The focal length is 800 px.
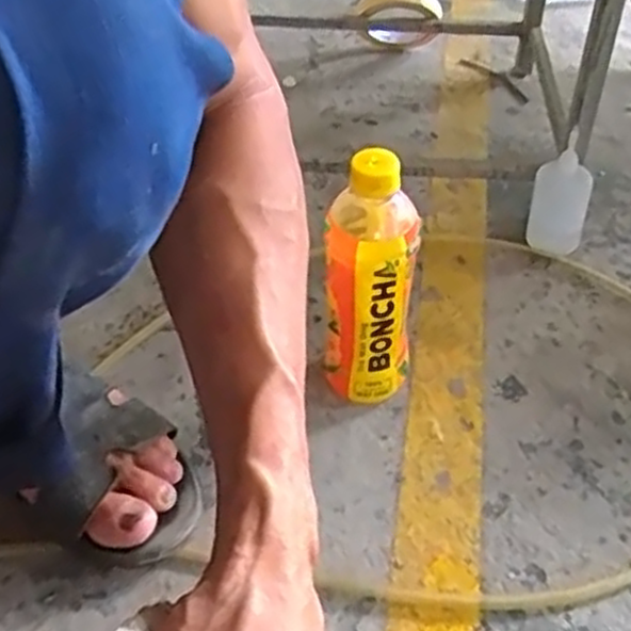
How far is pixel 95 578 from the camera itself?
20.83 inches

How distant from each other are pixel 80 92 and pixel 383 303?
340 millimetres

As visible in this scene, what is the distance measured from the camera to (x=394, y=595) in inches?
20.27

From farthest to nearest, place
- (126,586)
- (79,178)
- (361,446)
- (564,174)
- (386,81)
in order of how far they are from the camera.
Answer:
(386,81), (564,174), (361,446), (126,586), (79,178)

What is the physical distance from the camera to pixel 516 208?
0.77 m

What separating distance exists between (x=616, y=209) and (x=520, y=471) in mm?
336

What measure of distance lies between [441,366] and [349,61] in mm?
509

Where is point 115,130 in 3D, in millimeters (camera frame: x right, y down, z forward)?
(-58, -54, 237)

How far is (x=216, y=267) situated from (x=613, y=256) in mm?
474

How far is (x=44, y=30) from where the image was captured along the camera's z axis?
216 mm

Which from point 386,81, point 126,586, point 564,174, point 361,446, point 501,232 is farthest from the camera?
point 386,81

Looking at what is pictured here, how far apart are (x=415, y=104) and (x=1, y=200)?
0.73 metres

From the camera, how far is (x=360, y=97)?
0.91 m

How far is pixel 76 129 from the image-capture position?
8.93 inches

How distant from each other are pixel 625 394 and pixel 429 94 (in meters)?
0.46

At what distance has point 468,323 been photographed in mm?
670

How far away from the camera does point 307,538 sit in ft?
1.14

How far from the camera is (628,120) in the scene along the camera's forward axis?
2.904 feet

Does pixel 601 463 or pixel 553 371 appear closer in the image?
pixel 601 463

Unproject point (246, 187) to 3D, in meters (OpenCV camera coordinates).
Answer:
(-0.033, -0.062, 0.386)

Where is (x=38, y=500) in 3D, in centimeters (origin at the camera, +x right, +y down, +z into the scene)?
(-17.6, 11.7, 53.5)

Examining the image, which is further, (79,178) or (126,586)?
(126,586)

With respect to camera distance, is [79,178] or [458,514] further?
[458,514]
